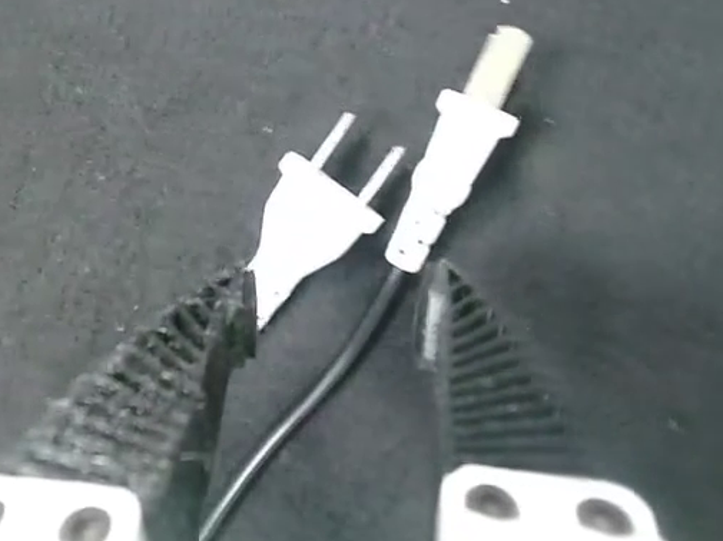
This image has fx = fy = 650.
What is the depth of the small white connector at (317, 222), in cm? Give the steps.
Real size ≈ 2.1 cm
Opposite edges: (280, 179), (343, 252)
Apparent size = √((343 − 280)² + (252 − 179)²) = 96 px
Distance = focal length × real size ÷ apparent size = 650 × 2.1 ÷ 96 = 14.2 cm
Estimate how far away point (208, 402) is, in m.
0.099
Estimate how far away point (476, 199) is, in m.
0.142
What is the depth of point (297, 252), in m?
0.140
